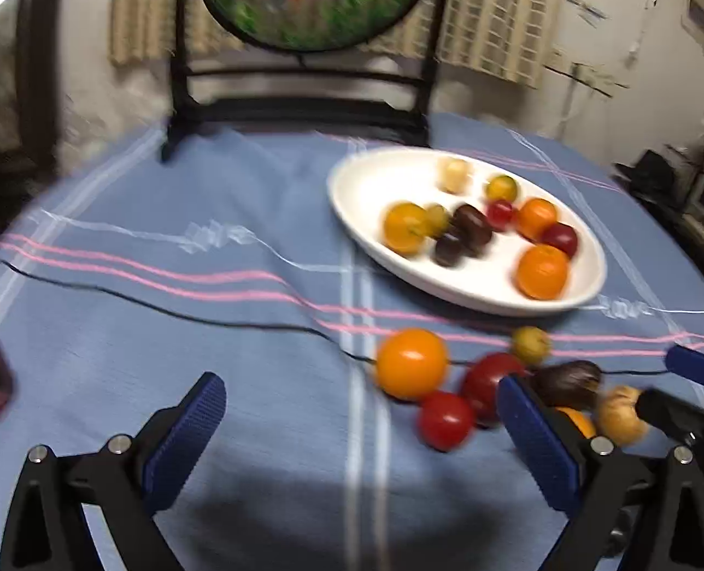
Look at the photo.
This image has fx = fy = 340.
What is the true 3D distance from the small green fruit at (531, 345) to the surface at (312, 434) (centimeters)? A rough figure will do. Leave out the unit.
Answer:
13
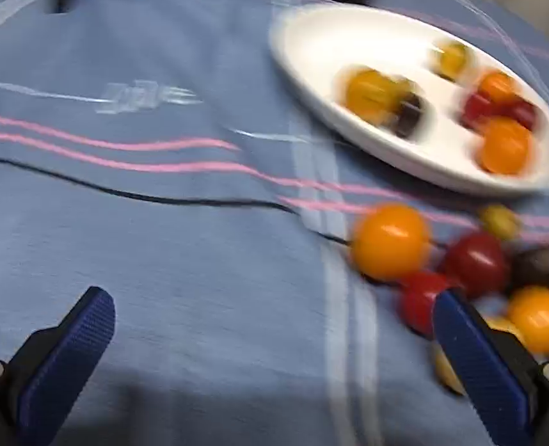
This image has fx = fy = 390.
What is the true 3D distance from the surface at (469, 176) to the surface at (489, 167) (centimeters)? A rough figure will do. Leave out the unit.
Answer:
6
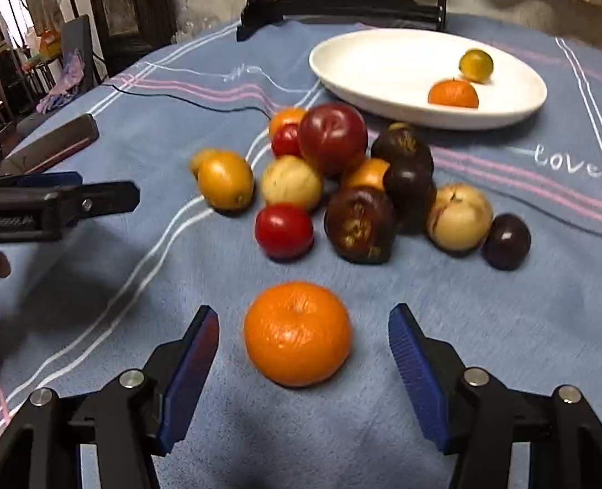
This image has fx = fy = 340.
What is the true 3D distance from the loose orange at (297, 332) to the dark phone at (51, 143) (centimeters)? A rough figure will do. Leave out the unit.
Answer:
41
